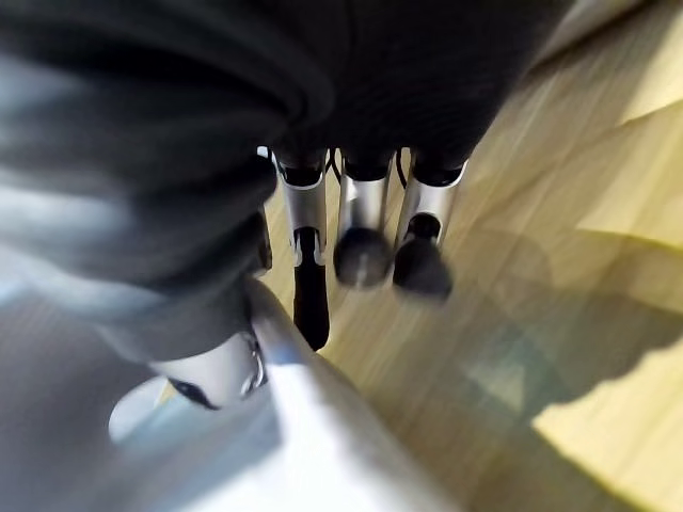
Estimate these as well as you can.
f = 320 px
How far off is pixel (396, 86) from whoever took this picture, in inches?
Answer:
2.2 in
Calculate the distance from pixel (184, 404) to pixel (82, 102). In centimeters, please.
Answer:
9.7 cm
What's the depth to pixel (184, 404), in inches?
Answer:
4.2 in
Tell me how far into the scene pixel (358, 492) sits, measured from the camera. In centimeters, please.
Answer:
6.4 cm
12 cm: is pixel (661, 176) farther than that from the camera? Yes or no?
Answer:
No
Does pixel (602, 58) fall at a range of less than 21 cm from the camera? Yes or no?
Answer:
Yes
